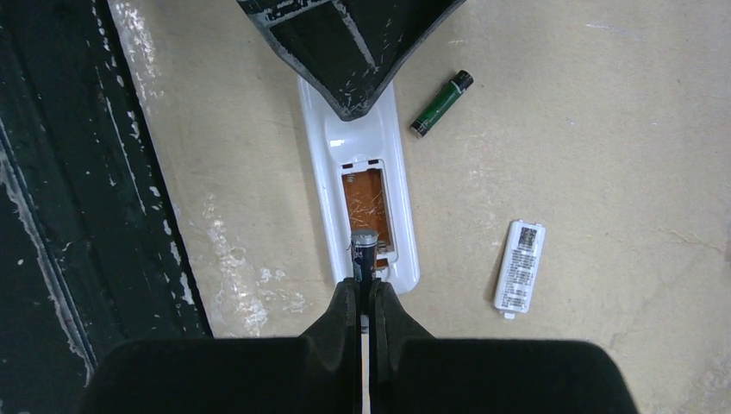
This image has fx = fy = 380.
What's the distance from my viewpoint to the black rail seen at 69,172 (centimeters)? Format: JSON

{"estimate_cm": 19.0}

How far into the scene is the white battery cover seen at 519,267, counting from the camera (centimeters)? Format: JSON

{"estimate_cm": 23.3}

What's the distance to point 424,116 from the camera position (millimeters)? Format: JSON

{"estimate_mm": 206}

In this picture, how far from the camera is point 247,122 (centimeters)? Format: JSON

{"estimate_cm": 20.2}

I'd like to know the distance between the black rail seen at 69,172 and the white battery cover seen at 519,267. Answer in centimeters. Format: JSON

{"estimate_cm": 25.7}

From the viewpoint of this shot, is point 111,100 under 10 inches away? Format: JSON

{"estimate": true}

